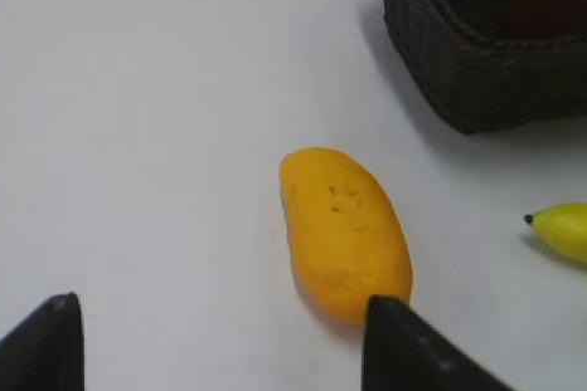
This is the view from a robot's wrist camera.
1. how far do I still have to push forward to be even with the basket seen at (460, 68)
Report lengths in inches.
12.6 inches
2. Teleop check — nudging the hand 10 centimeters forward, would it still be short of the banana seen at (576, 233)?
Yes
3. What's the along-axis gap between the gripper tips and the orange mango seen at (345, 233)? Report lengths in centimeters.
22.0 centimeters
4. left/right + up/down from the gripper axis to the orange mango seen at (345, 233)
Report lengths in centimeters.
Right: 7.3 centimeters, down: 8.2 centimeters
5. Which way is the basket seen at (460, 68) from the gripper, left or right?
Right
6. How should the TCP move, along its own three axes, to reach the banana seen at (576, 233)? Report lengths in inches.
Right: 8.7 inches, down: 3.7 inches, forward: 9.8 inches
